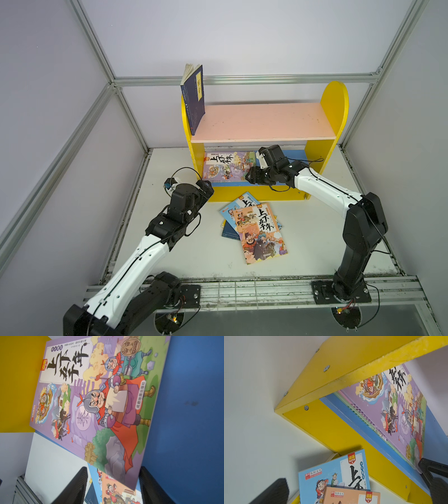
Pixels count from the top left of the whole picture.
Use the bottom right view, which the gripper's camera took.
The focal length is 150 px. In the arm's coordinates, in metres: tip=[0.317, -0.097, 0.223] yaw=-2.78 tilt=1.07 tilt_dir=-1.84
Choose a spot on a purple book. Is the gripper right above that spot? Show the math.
Purple book: pixel (398, 411)
Spot straight below the gripper: (258, 466)
Gap right in the image ≈ 0.166 m
Gap up in the image ≈ 0.088 m
Image right, in the arm's axes = (cos(yaw), sin(yaw)) = (cos(-2.78), sin(-2.78)) = (-0.935, -0.354)
Image up, in the arm's axes = (-sin(yaw), cos(yaw)) = (0.354, -0.935)
Move = gap right · image right + gap up · image up = 0.166 · (-0.935, -0.354) + 0.088 · (0.354, -0.935) = (-0.124, -0.141) m
Goal = tip + move = (0.317, -0.097) + (-0.124, -0.141) = (0.193, -0.238) m
Length of the move = √((-0.124)² + (-0.141)²) = 0.188 m
Lined up (within 0.02 m)? 0.188 ≥ 0.02, so no
